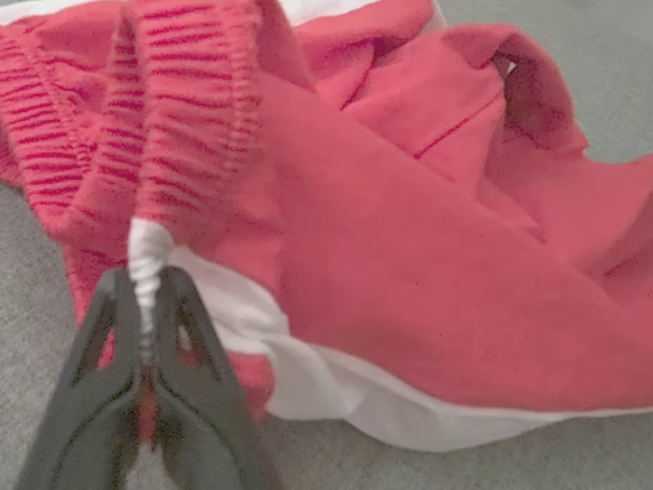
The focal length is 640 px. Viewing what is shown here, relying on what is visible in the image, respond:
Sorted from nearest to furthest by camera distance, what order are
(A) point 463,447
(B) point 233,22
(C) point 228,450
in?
(C) point 228,450
(B) point 233,22
(A) point 463,447

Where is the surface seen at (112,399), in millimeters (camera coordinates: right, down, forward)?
(-25, 19, 74)

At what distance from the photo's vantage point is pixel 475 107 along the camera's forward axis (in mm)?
203

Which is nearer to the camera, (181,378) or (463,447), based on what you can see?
(181,378)

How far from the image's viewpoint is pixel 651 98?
17.11 inches

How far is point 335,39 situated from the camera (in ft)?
0.694

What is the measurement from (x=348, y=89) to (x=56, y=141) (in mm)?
97

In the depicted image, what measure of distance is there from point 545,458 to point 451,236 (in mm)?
76

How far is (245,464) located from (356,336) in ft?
0.248

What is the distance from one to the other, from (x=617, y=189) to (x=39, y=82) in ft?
0.637

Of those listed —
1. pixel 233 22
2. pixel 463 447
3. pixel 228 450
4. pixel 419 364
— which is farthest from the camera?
pixel 463 447

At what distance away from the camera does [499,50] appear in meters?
0.217

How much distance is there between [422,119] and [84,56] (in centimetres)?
9.8

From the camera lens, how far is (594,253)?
0.730 feet

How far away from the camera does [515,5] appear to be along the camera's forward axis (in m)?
0.482

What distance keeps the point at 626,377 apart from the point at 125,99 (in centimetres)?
14.1

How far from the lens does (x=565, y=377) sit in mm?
171

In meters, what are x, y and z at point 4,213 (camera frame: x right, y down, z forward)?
(-0.091, -0.009, 0.168)

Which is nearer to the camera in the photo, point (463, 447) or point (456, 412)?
point (456, 412)

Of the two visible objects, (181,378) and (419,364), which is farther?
(419,364)

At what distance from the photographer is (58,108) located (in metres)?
0.145

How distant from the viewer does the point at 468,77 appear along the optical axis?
205mm

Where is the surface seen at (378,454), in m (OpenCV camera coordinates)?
(0.012, 0.052, 0.168)
